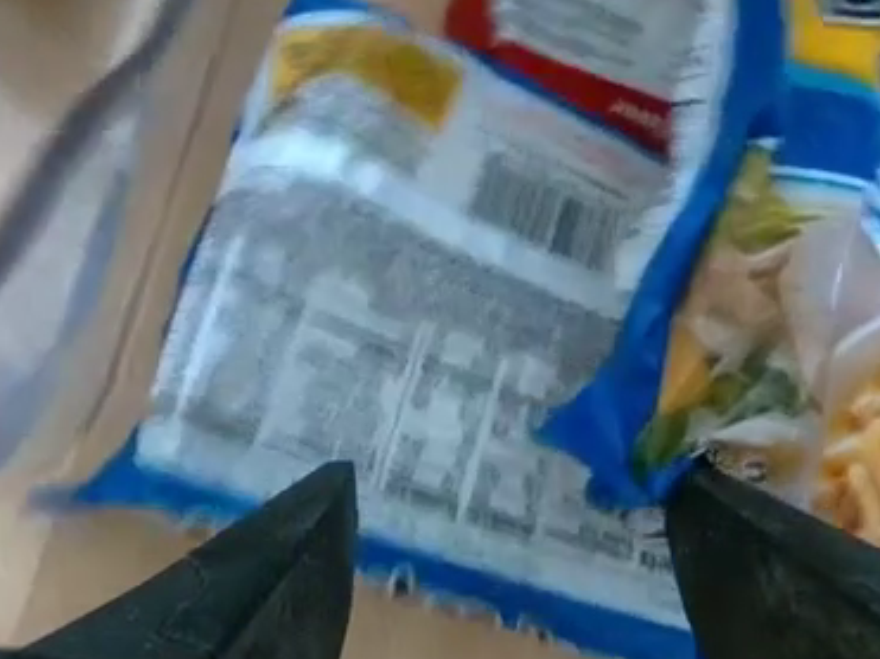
You're looking through the wrist camera. How would you move to aim straight at the packet seen at column 399, row 306?
(1) left 19 mm, then down 21 mm
(2) left 19 mm, then up 21 mm
(2)
Distance from the jaw tips to the packet seen at column 399, row 306 along the approach axis?
(1) 55 mm
(2) 33 mm
(3) 20 mm
(4) 89 mm
(2)
